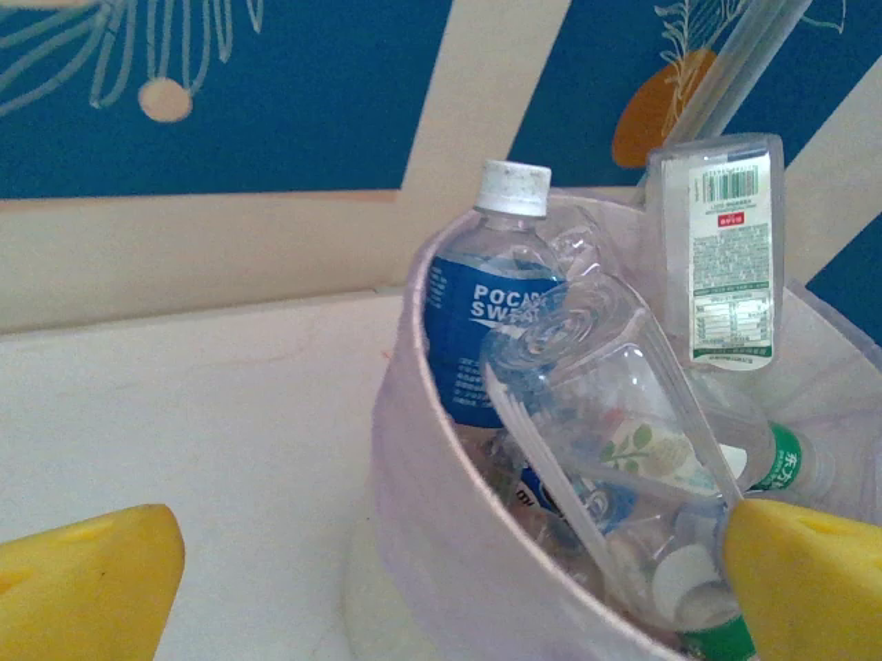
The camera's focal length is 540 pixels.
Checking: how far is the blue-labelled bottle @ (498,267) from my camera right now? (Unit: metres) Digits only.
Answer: 0.226
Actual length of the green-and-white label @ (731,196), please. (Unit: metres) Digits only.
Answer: 0.110
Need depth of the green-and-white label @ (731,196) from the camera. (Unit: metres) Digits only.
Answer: 0.266
